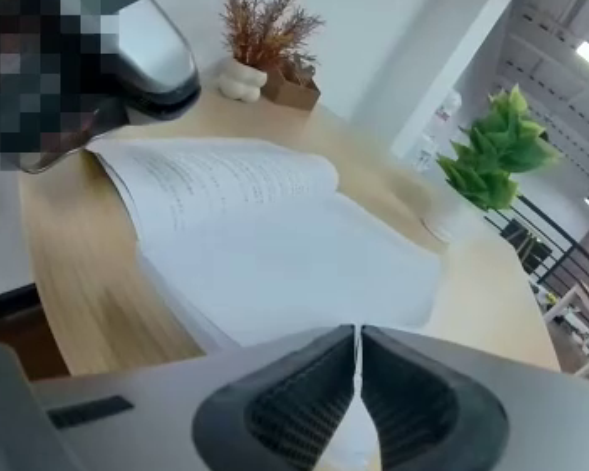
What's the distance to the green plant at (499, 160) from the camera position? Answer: Its depth is about 30.8 centimetres.
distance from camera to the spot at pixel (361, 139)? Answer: Looks like 81.5 centimetres.
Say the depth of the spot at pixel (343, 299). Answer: Roughly 20.8 centimetres from the viewpoint.
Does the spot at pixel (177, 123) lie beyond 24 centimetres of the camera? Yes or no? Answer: Yes
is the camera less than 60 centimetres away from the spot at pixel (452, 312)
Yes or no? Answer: Yes
